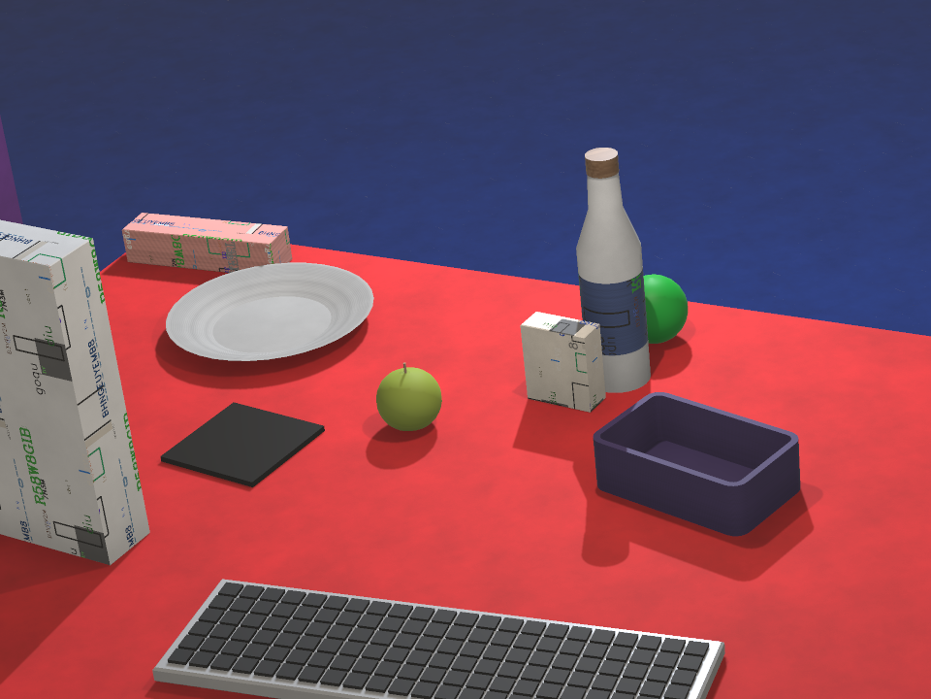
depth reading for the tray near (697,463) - 210 cm
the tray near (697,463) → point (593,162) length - 29 cm
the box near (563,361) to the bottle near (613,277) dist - 9 cm
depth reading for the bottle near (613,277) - 217 cm
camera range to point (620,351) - 220 cm
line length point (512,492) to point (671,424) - 16 cm
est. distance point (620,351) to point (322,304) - 38 cm
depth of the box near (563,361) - 219 cm
